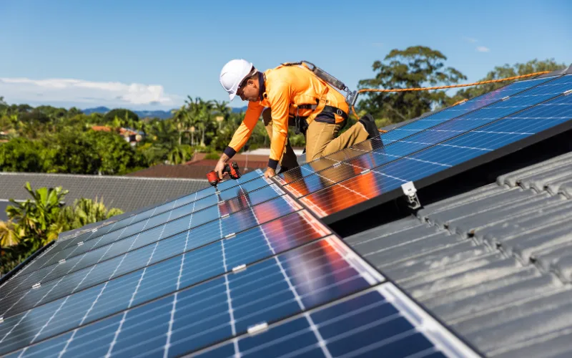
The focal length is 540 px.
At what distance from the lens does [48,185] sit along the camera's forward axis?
50344 millimetres

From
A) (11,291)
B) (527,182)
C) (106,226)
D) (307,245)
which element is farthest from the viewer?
(106,226)

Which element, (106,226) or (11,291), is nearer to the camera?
(11,291)

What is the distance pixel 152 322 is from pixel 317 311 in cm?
128

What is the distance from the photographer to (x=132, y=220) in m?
8.68

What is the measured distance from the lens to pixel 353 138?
25.8ft

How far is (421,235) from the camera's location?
14.1ft

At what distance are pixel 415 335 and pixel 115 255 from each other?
470 centimetres

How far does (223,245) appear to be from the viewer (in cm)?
471

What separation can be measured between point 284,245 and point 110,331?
4.37 ft

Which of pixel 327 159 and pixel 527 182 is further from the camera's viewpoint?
pixel 327 159

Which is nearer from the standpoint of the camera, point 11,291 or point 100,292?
point 100,292

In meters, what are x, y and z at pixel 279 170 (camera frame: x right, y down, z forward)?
(-0.11, -0.16, 9.42)

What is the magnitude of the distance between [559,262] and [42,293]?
15.6 ft

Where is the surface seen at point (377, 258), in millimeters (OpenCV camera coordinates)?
(693, 596, 4055)

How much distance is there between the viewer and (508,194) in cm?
455

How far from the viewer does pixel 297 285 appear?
3.11 metres

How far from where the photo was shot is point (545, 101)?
230 inches

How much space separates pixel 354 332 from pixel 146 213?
7153 mm

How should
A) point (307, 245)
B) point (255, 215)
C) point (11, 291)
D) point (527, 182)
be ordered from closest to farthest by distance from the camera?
point (307, 245) → point (527, 182) → point (255, 215) → point (11, 291)

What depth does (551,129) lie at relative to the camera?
4453 millimetres

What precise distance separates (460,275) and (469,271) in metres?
0.08

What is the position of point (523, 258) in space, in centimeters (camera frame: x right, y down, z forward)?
(148, 49, 336)
